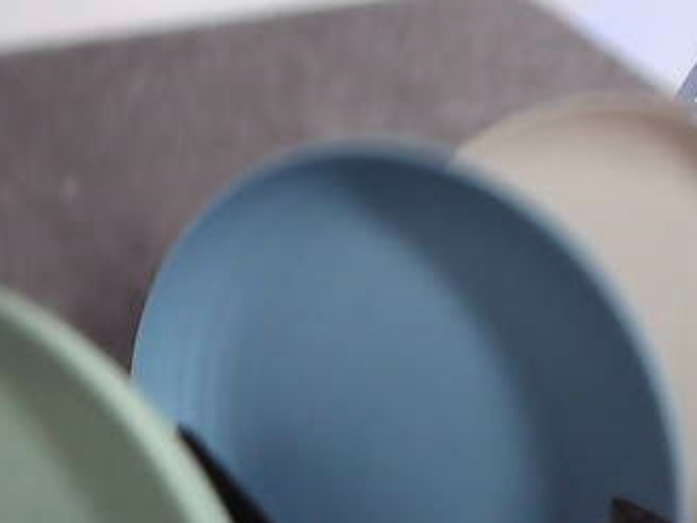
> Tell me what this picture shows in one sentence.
A blurry close-up shows a blue round dish between a pale green one and a beige one, with dark gripper tips at the bottom edge.
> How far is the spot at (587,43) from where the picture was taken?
91.5 cm
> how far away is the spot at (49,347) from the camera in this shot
18.7 cm
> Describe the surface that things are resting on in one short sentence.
They are on a flat, dull grey-brown surface.
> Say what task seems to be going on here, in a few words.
Handling or sorting dishes
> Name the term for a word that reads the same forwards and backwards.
A palindrome
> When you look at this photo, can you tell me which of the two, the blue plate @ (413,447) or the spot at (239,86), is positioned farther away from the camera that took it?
the spot at (239,86)
